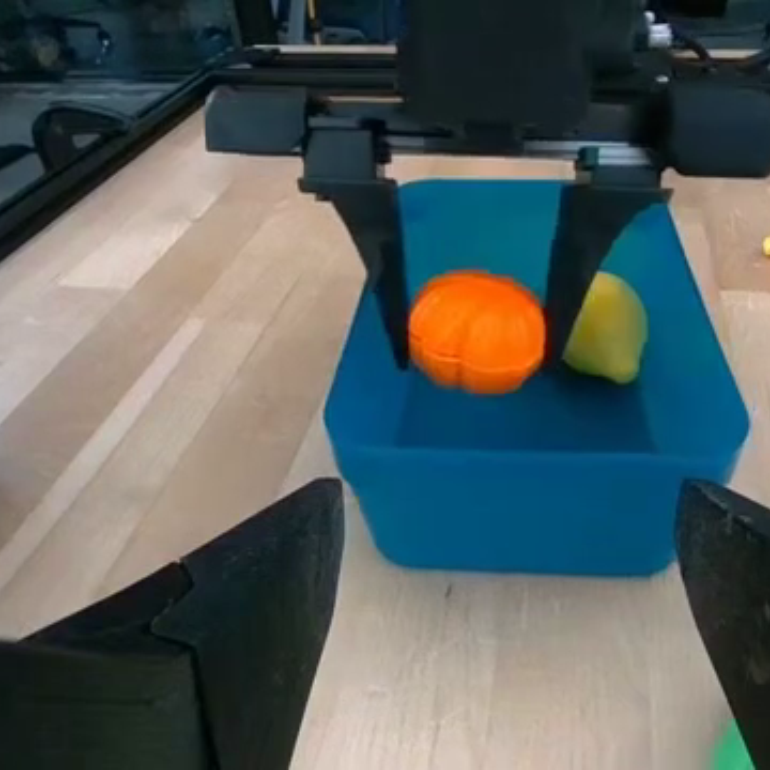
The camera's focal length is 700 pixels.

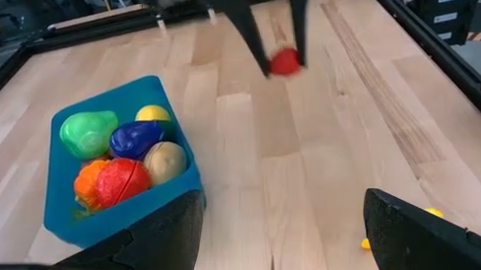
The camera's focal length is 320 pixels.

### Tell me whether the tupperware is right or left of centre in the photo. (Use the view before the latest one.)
right

